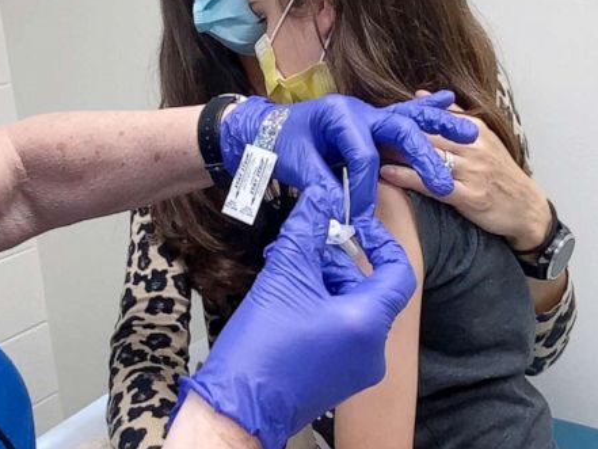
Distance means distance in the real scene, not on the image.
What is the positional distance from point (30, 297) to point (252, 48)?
1.52 meters

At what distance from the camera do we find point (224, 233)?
141cm

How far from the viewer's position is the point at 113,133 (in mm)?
1021

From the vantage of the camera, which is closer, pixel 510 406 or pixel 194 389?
pixel 194 389

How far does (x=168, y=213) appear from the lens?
1417 mm

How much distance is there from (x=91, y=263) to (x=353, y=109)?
1643 mm

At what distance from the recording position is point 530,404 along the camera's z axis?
3.87 feet

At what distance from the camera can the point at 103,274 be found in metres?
2.40

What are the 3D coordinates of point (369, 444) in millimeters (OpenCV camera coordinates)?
(82, 264, 960)

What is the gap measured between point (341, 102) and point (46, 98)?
1.61 meters

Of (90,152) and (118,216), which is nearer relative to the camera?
(90,152)

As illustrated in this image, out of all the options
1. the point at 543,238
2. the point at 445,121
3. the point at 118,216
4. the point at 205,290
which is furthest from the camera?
the point at 118,216

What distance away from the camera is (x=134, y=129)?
103 centimetres

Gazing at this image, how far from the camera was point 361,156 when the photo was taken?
0.90 meters

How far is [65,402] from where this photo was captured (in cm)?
269

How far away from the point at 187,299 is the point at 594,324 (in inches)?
33.5

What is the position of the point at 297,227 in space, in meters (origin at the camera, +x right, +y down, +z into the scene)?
(0.00, 0.00, 0.82)

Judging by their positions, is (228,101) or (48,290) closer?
(228,101)

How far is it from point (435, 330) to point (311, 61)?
0.44 m

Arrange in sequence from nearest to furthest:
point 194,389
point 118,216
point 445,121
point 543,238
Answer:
1. point 194,389
2. point 445,121
3. point 543,238
4. point 118,216

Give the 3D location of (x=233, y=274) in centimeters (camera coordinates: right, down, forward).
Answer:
(-12, 9, 138)

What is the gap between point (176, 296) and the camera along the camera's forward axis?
144cm

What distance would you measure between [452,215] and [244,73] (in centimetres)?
66
